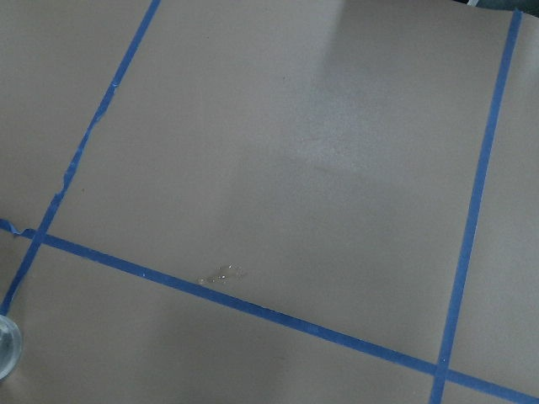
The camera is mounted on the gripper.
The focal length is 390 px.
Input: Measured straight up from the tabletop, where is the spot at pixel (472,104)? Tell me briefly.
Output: Its height is 0.0 inches.
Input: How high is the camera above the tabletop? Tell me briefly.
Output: It's 14.9 inches up.
